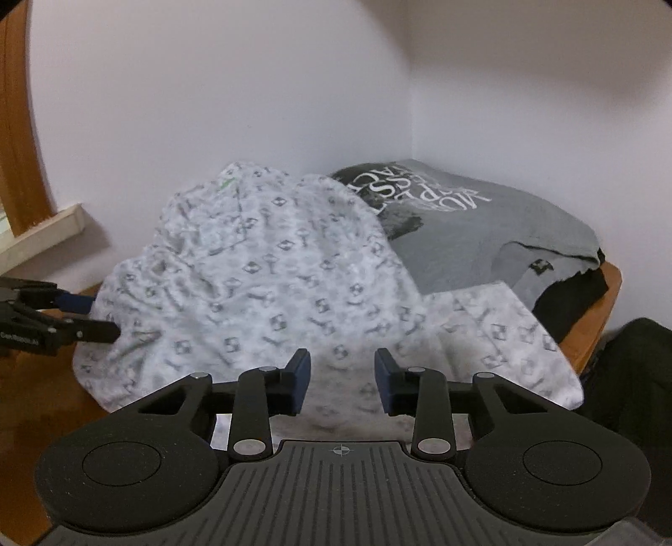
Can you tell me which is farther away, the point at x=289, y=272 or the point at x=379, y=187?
The point at x=379, y=187, it's more distant.
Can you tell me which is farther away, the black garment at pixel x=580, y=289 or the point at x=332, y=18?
The point at x=332, y=18, it's more distant.
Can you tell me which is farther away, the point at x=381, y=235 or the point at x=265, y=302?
The point at x=381, y=235, it's more distant.
